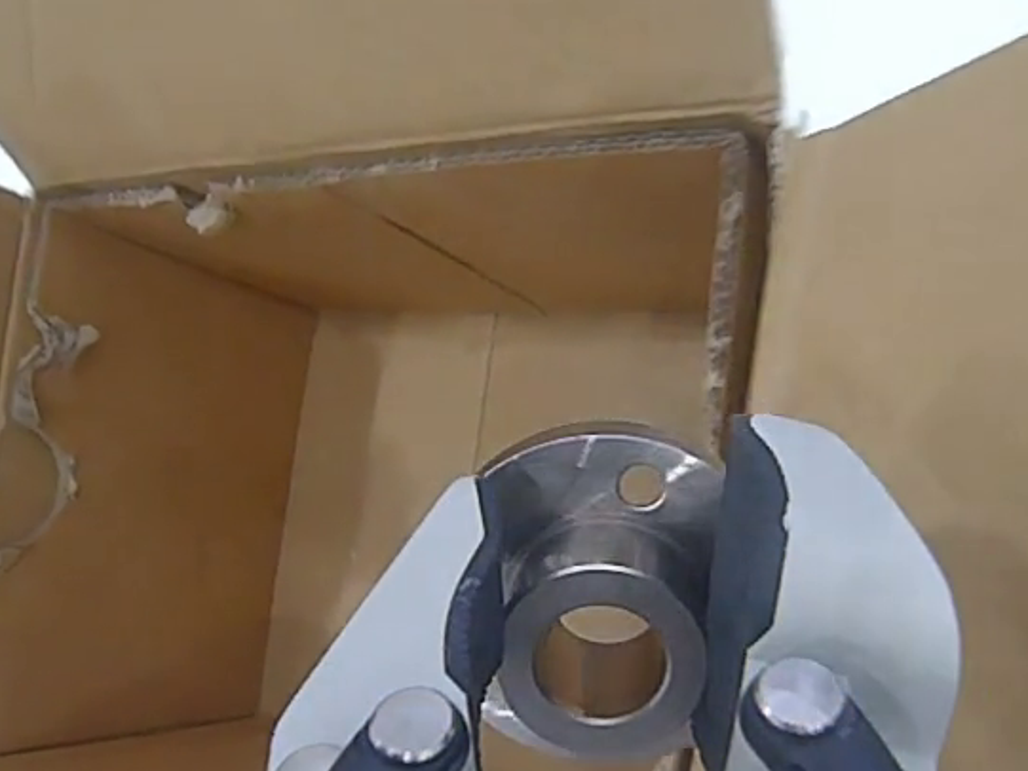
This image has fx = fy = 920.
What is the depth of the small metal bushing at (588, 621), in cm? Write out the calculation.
Actual size ≈ 4.6 cm
Edge pixels: (577, 757), (605, 424)
Size in the image = √((605 - 577)² + (757 - 424)²) = 334 px
Distance = focal length · actual size / size in the image = 920 · 4.6 / 334 = 12.7 cm
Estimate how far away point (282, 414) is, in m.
0.472
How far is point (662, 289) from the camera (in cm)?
35.5
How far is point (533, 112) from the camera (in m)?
0.236
